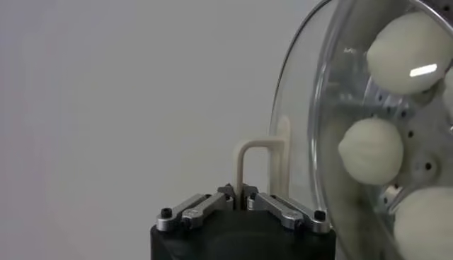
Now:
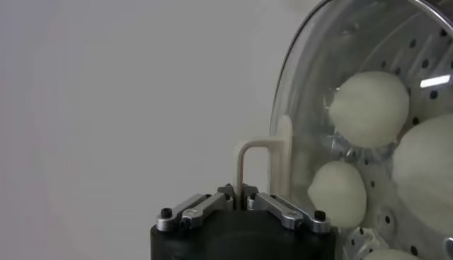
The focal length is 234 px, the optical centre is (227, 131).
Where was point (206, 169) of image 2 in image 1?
[227, 146]
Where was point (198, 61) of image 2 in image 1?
[222, 39]
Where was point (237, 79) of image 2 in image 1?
[260, 57]
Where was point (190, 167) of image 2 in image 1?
[211, 142]
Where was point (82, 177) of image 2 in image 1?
[106, 149]
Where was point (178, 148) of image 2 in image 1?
[200, 124]
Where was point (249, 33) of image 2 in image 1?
[273, 12]
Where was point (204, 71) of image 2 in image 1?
[227, 48]
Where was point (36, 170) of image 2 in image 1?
[63, 140]
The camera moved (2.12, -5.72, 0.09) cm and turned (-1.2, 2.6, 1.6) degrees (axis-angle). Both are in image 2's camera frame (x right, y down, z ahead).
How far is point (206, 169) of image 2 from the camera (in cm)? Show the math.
Match in image 1: (227, 146)
Lens distortion: small
With the camera's turn undone = (227, 146) rotated by (1.2, -2.6, -1.6) degrees = (217, 141)
Shift in y = 141 - 169 = -28 px
Pixels from centre = 141 - 131 = 10 px
Depth = (focal length × move down - pixels from centre × move ahead) / shift = (234 × (-5.72) - 10 × 0.09) / (-28) = (-1338.48 - 0.9) / (-28) = -1339.38 / (-28) = 47.8 cm
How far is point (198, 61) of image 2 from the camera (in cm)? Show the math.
Match in image 1: (222, 39)
Lens distortion: small
With the camera's turn undone = (222, 39) rotated by (1.2, -2.6, -1.6) degrees = (209, 33)
Shift in y = 33 - 61 = -28 px
Pixels from centre = 33 - 131 = -98 px
Depth = (focal length × move down - pixels from centre × move ahead) / shift = (234 × (-5.72) - (-98) × 0.09) / (-28) = (-1338.48 - (-8.82)) / (-28) = -1329.66 / (-28) = 47.5 cm
